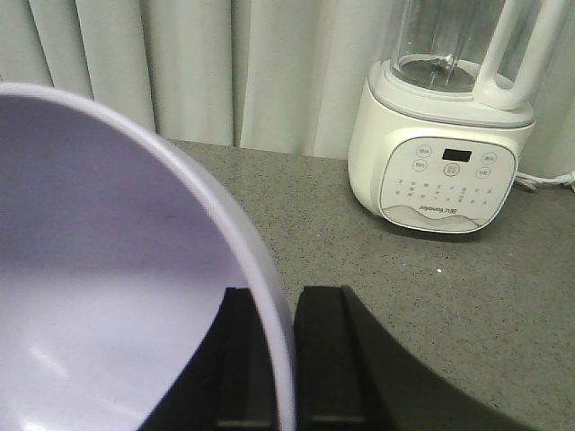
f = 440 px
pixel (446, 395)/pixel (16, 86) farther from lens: pixel (16, 86)
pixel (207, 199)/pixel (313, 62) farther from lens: pixel (313, 62)
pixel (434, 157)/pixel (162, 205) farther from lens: pixel (434, 157)
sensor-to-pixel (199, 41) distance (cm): 65.3
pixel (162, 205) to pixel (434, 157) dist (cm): 42.9
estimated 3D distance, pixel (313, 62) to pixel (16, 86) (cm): 60.3
